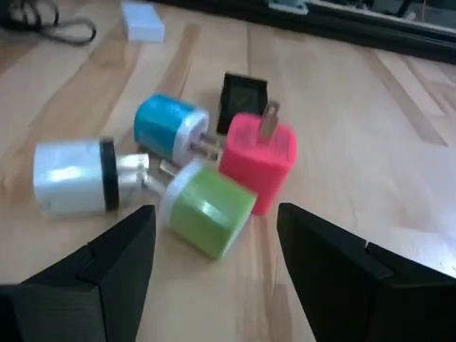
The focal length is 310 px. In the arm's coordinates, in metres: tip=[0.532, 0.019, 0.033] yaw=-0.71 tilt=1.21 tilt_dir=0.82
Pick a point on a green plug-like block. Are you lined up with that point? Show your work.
Green plug-like block: pixel (206, 202)
Where the gripper would land if it went straight down: (209, 279)
Offset right in the image ≈ -0.006 m
Offset up in the image ≈ 0.019 m
Image right, in the arm's axes = (cos(yaw), sin(yaw)) = (cos(-0.71), sin(-0.71)) = (0.758, -0.652)
Image up, in the arm's axes = (-sin(yaw), cos(yaw)) = (0.652, 0.758)
Move = offset right × image right + offset up × image up = -0.006 × (0.758, -0.652) + 0.019 × (0.652, 0.758) = (0.008, 0.018) m
Target = tip + move = (0.532, 0.019) + (0.008, 0.018) = (0.540, 0.037) m
Length of the move = √(0.008² + 0.018²) = 0.01970 m
Lined up (within 0.02 m)? 0.01970 < 0.02, so yes
